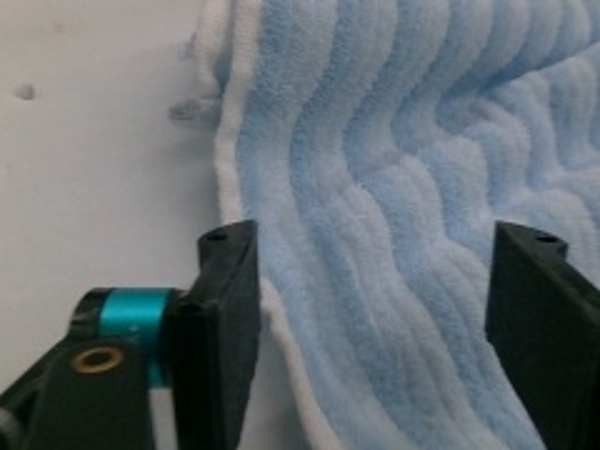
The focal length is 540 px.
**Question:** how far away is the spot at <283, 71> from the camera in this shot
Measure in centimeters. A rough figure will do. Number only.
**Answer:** 13

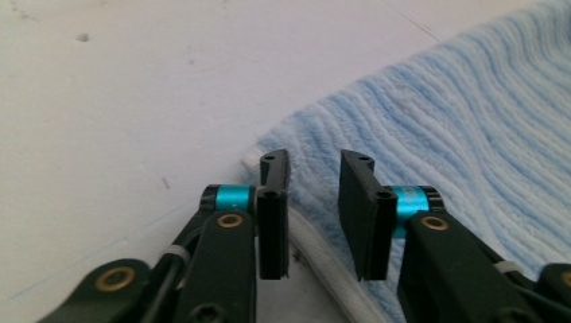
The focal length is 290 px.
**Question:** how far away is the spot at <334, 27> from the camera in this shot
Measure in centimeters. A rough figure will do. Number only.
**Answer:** 19

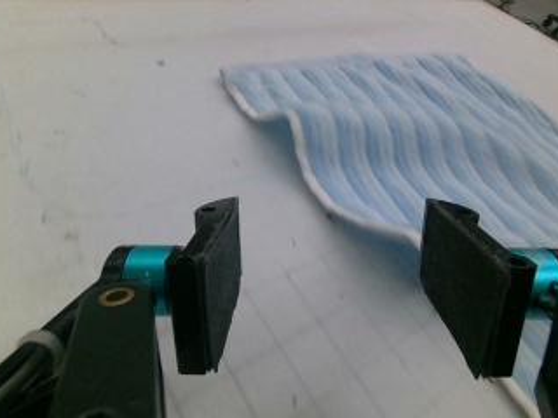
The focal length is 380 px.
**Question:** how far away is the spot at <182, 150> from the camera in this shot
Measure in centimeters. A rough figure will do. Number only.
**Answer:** 20

